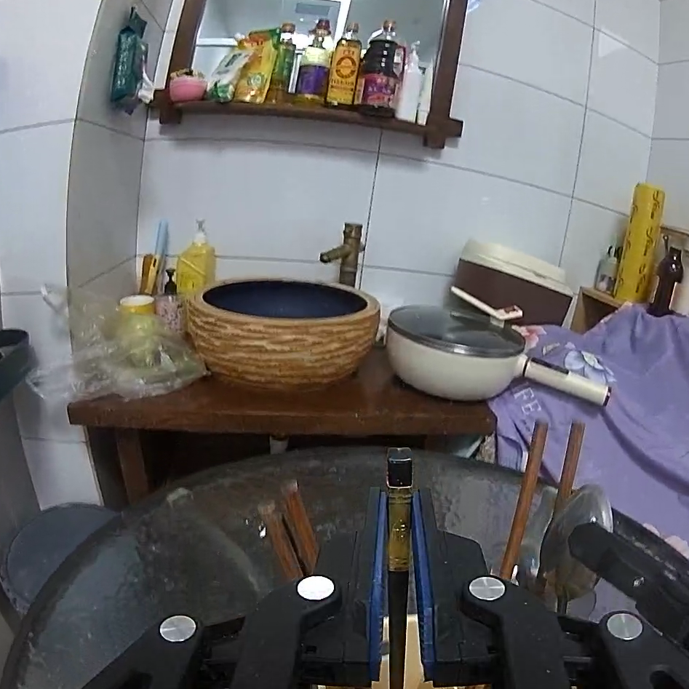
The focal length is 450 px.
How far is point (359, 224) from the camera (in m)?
1.00
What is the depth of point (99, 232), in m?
0.70
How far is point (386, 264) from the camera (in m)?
1.13
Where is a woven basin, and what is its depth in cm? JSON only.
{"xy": [269, 334], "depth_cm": 69.9}
